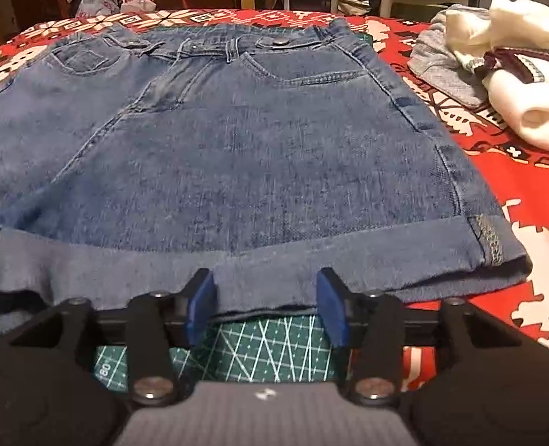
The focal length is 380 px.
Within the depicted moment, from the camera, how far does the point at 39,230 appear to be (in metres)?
0.183

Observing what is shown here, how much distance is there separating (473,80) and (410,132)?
150mm

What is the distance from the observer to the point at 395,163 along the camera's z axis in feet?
0.709

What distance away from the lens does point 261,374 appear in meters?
0.151

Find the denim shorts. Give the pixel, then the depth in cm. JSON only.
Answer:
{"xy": [203, 157], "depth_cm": 22.8}

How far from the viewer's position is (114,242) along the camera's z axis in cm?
18.5

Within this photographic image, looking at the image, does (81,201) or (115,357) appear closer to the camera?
(115,357)

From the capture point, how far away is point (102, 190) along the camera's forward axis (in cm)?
20.8

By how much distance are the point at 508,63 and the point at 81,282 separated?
13.76 inches

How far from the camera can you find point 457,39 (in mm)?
302

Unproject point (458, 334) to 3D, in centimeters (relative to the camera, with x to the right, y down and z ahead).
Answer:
(3.9, 2.4, 7.1)

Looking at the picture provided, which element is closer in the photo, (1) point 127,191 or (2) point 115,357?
(2) point 115,357

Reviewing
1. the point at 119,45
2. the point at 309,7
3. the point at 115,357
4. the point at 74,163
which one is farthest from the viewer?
the point at 309,7

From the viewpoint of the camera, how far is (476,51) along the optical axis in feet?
0.978

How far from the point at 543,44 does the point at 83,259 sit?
0.399 m

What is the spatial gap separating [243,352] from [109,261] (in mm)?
78

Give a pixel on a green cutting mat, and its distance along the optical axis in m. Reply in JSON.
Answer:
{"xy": [269, 345], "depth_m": 0.160}

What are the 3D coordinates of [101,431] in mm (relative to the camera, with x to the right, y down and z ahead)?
(-24, 30, 43)

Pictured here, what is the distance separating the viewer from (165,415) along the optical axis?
49 millimetres
